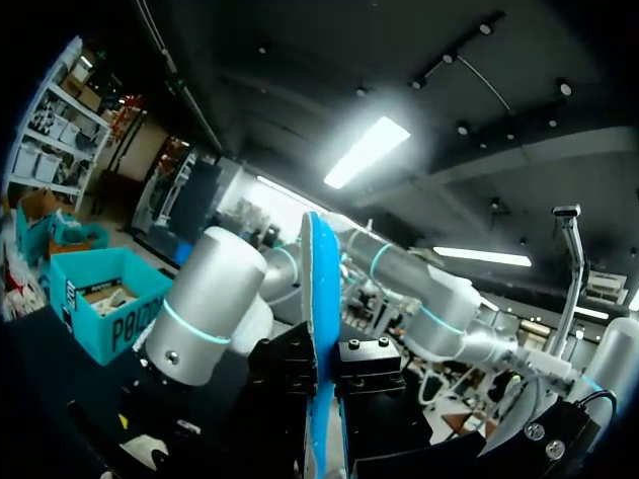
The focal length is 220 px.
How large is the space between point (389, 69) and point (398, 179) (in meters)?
1.759

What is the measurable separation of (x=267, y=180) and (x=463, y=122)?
3.990 metres

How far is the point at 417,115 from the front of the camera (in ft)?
6.062

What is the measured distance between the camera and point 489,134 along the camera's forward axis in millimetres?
1431

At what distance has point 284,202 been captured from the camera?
467.5cm

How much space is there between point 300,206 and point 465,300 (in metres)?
4.515

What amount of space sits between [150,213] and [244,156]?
7.904 feet

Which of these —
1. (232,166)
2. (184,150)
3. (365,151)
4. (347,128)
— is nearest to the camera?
(365,151)

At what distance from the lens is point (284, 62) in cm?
189.3

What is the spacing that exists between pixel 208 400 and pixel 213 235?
500 mm

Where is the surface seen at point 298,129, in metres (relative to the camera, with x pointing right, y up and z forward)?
(-0.348, 1.784, 3.131)

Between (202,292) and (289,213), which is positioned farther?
(289,213)

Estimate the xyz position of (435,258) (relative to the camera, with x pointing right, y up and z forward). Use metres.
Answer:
(2.739, -0.442, 4.510)

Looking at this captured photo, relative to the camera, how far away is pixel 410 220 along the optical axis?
13.398 ft

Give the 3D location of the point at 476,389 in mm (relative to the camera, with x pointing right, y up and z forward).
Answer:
(2455, -2336, 2030)

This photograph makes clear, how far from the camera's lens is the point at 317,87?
2141mm

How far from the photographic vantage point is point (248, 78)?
7.631ft

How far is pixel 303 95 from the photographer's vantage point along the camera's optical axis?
2.369 meters

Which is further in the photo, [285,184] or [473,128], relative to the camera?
[285,184]

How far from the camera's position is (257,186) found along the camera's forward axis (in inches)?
181.36

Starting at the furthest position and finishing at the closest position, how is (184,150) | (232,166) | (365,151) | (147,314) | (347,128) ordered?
(232,166), (184,150), (347,128), (365,151), (147,314)

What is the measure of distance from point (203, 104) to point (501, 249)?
6037 millimetres
